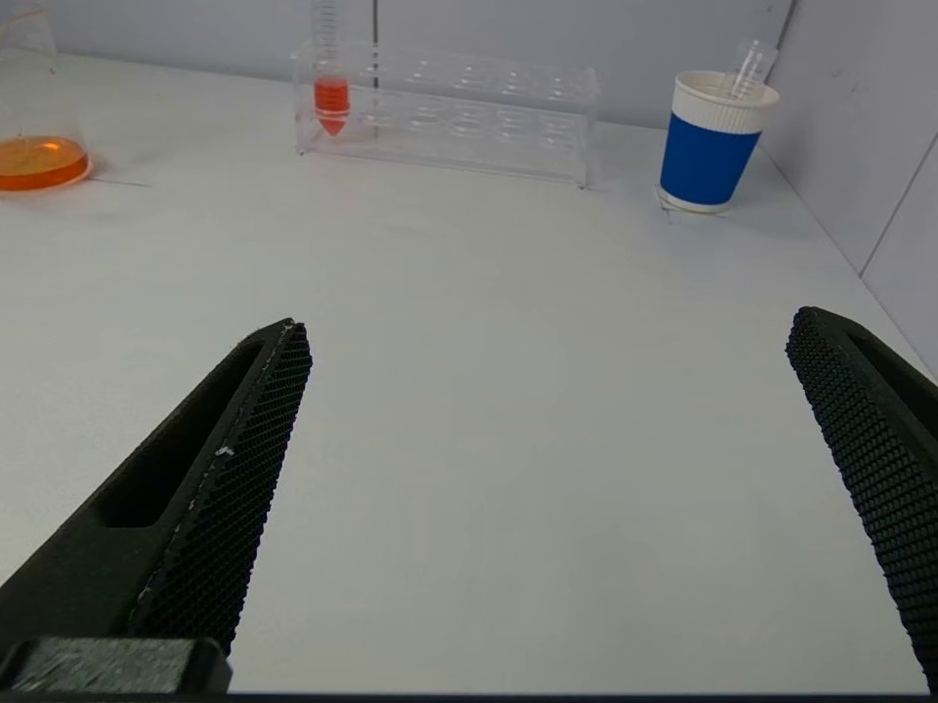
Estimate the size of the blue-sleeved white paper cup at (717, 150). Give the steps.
True span ≈ 8.8 cm
Edge pixels: (707, 212), (726, 98)
Span in the image = sqrt((726 - 707)^2 + (212 - 98)^2) = 116 px
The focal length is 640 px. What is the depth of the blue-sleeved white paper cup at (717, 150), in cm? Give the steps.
Distance = focal length * true span / span in the image = 640 * 8.8 / 116 = 48.6 cm
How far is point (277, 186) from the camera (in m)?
0.464
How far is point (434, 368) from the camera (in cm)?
32.5
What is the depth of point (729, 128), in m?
0.454
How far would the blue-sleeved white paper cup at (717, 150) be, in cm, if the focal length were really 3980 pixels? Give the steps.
Distance = focal length * true span / span in the image = 3980 * 8.8 / 116 = 301.9 cm
